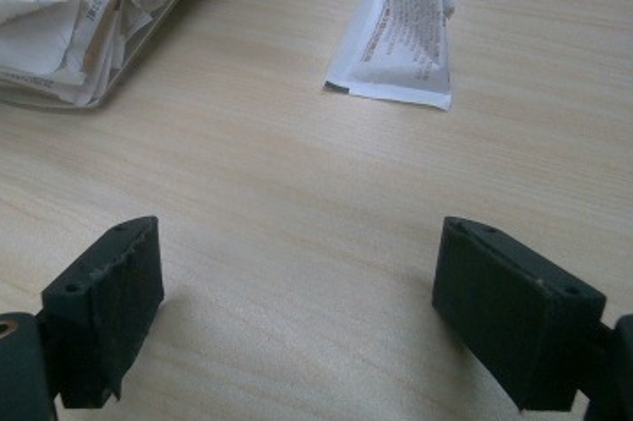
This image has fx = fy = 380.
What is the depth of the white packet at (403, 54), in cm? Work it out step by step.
Real span ≈ 4.5 cm
Edges: (338, 53), (447, 55)
Apparent span = √((447 − 338)² + (55 − 53)²) = 109 px
Depth = focal length × real span / apparent span = 380 × 4.5 / 109 = 15.7 cm
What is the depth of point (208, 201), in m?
0.12
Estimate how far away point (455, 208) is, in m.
0.12
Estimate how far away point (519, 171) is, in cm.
12.9
